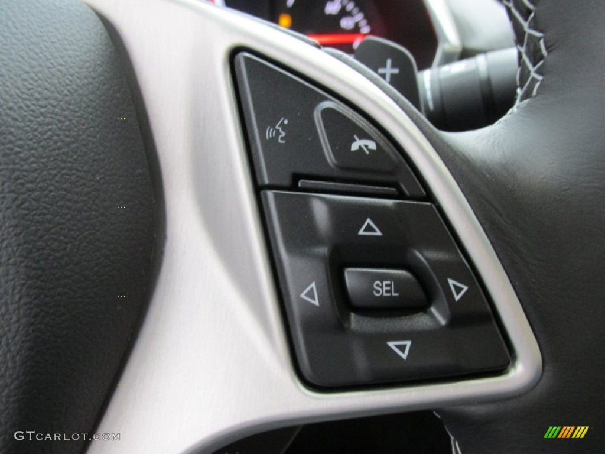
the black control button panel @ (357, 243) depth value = 0.177 m
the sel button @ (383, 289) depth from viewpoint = 0.177 m
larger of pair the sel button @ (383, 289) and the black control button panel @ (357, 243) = The black control button panel
